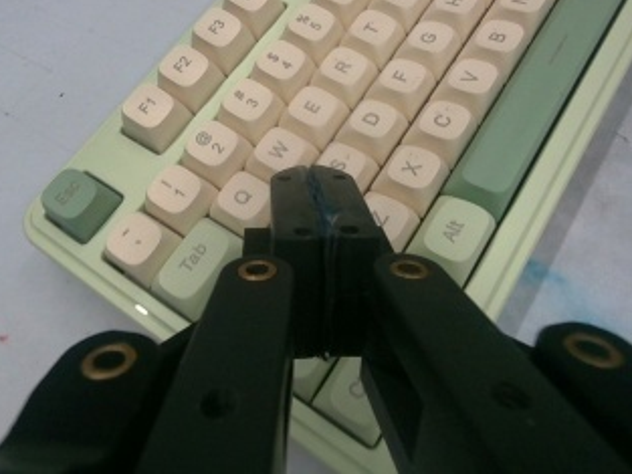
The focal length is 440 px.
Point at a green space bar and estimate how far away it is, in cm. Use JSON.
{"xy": [485, 178], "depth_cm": 12.3}
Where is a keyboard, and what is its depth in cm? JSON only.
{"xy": [435, 91], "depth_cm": 14.1}
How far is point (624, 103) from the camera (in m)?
0.156
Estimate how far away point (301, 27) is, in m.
0.150
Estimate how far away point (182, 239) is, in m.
0.132
